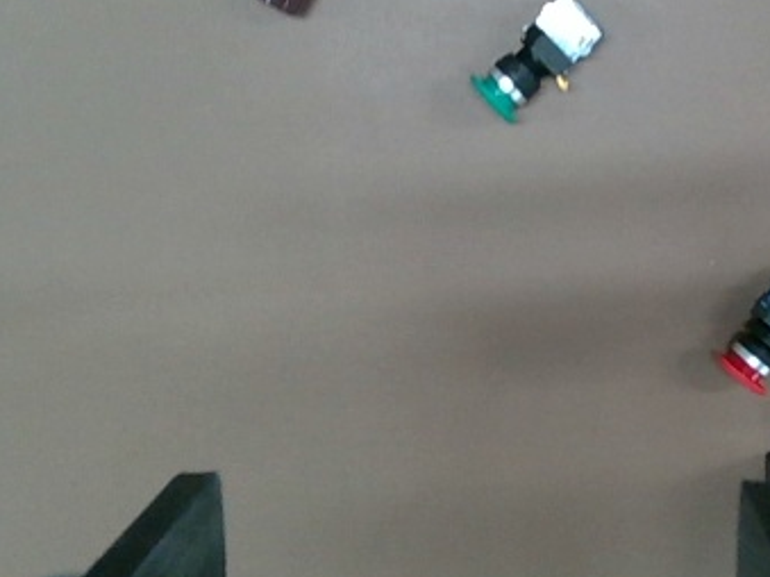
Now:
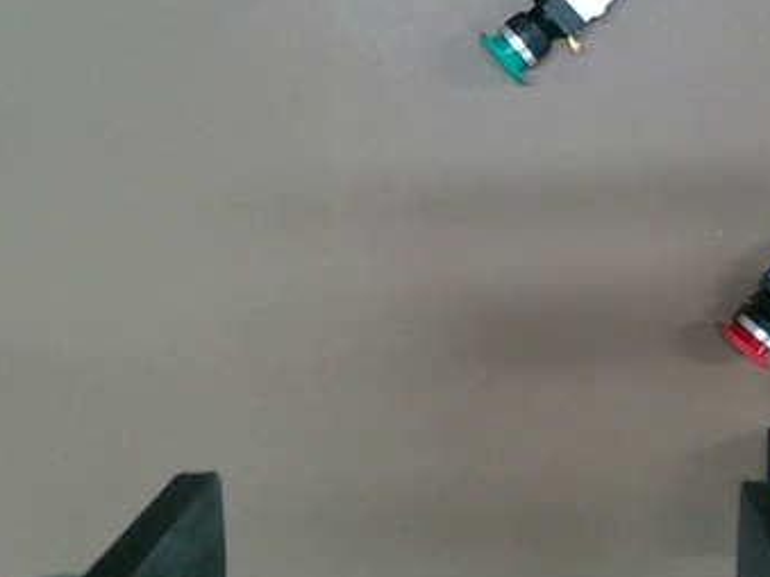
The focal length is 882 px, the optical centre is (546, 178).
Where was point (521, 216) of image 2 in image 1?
[516, 252]
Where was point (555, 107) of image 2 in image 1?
[546, 145]
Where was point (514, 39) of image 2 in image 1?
[503, 80]
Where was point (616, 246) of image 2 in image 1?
[610, 278]
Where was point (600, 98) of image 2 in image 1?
[590, 134]
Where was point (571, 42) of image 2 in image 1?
[559, 81]
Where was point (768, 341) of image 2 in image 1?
[762, 369]
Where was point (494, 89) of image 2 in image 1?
[485, 129]
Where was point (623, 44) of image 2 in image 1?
[610, 81]
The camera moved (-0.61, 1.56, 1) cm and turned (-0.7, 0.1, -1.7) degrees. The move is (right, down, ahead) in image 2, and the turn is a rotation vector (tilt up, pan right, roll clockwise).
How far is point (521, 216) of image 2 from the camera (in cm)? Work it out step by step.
Same point in image 1: (516, 252)
Lens distortion: small
Without the rotation = (516, 252) rotated by (0.7, -0.1, 1.7) degrees = (512, 240)
Shift in y = 240 - 216 = 24 px
Pixels from centre = 240 - 178 = 62 px
Depth = (focal length * move down - pixels from centre * move ahead) / shift = (882 * 1.56 - 62 * 1) / 24 = (1375.92 - 62) / 24 = 1313.92 / 24 = 54.7 cm
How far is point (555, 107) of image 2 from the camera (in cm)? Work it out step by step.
Same point in image 1: (546, 145)
Lens distortion: small
Without the rotation = (546, 145) rotated by (0.7, -0.1, 1.7) degrees = (546, 134)
Shift in y = 134 - 107 = 27 px
Pixels from centre = 134 - 178 = -44 px
Depth = (focal length * move down - pixels from centre * move ahead) / shift = (882 * 1.56 - (-44) * 1) / 27 = (1375.92 - (-44)) / 27 = 1419.92 / 27 = 52.6 cm
